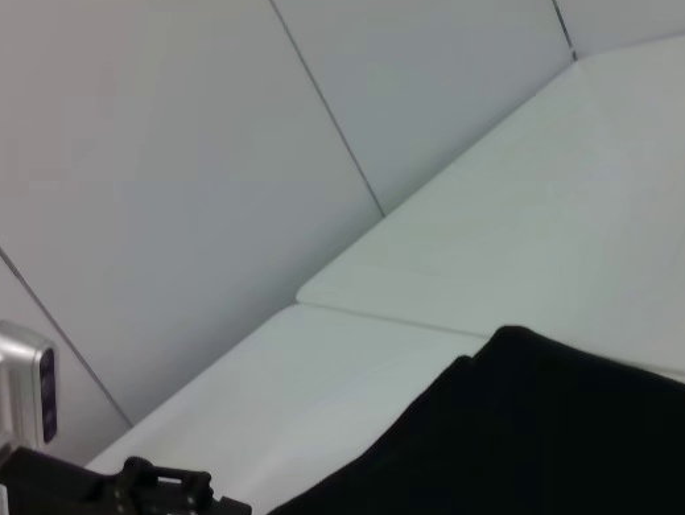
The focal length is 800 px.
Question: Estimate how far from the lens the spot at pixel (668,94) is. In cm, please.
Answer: 86.7 cm

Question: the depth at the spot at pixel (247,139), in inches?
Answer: 35.9 in

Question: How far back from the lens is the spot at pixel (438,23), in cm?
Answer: 101.0 cm

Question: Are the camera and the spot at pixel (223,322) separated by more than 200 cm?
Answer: no

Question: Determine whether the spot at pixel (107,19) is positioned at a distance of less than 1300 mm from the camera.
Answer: yes

